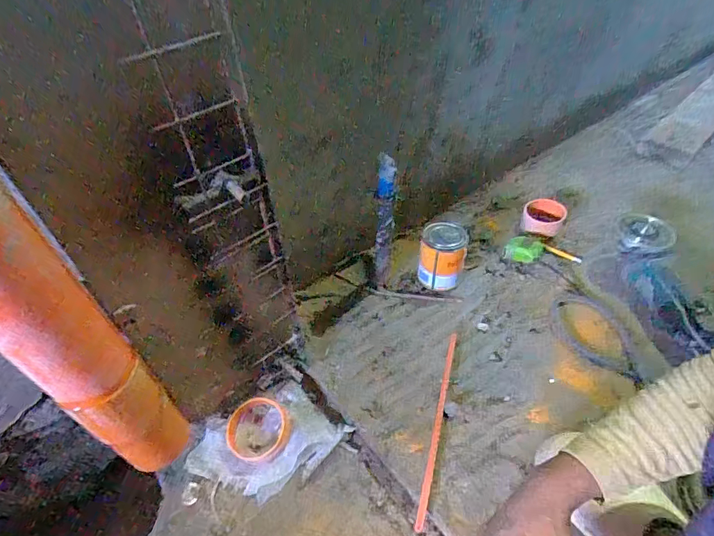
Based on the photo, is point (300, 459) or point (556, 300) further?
point (556, 300)

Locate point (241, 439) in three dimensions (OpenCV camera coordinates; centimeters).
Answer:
(-17.5, 26.1, 63.4)

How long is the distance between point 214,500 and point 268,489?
7.4 cm

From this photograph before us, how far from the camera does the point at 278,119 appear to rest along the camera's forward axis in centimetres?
59.3

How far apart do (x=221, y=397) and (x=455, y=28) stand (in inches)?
23.14

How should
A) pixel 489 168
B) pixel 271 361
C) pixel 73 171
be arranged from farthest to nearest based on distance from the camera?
1. pixel 489 168
2. pixel 271 361
3. pixel 73 171

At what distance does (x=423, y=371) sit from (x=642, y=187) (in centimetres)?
83.7

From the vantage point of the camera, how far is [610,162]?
43.43 inches

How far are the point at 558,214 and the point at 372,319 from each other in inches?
18.65

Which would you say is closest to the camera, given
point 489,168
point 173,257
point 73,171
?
point 73,171

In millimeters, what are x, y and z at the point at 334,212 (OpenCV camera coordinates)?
(-40, -99, 739)

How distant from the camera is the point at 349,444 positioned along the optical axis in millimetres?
623

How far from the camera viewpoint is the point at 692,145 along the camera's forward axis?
1.128m

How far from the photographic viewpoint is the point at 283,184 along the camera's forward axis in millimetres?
695

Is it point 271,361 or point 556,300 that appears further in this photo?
point 556,300

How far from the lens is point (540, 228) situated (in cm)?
89.6

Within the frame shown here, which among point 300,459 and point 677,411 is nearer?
point 677,411

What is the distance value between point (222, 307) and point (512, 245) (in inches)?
22.53

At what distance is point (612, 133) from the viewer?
1135 mm

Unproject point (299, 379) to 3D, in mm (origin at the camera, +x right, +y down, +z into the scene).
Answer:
(-94, 182, 683)

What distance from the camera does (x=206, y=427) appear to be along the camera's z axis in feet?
2.090

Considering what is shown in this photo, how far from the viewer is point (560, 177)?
107.3 cm

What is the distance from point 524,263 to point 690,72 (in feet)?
3.685
